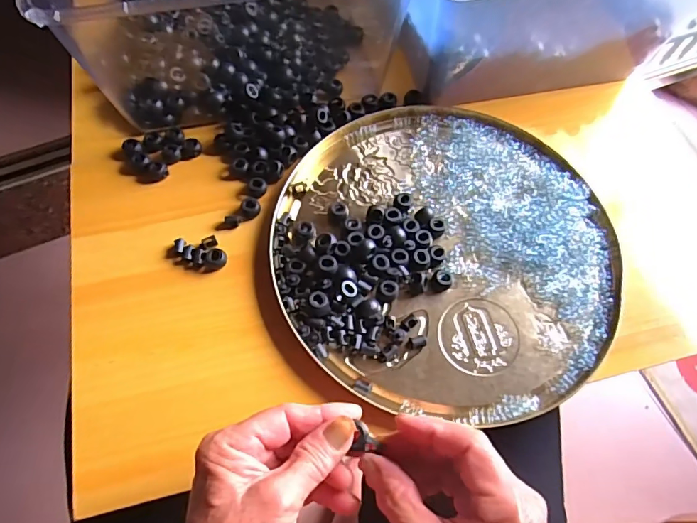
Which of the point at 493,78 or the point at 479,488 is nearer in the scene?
the point at 479,488

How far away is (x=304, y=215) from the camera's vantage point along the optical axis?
0.418 meters

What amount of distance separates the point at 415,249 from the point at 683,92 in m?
1.261

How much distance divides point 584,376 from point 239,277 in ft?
0.944

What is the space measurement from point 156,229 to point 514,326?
1.035 ft

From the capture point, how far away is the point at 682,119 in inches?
48.26

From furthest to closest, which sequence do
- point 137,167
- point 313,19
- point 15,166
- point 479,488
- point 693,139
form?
point 693,139
point 15,166
point 313,19
point 137,167
point 479,488

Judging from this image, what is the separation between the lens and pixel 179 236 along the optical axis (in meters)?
0.405

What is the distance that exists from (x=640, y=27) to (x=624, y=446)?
0.731 m

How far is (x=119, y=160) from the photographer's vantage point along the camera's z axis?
0.438 m

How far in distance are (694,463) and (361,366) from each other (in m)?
0.825

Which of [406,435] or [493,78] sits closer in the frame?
[406,435]

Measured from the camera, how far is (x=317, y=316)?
0.371 meters

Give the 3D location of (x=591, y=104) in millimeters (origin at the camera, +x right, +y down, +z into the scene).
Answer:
(283, -183, 543)

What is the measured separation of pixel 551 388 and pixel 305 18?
1.466ft

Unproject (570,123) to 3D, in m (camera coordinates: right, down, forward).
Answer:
(0.271, -0.168, 0.569)

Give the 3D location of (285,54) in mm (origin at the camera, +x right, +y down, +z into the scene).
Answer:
(-64, -211, 476)

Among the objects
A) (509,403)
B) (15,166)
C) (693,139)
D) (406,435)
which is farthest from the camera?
(693,139)

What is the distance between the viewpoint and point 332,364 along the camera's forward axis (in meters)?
0.364

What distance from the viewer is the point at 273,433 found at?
26.8cm

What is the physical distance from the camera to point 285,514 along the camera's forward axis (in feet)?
0.765

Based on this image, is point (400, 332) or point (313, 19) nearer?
point (400, 332)

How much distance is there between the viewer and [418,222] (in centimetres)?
40.9
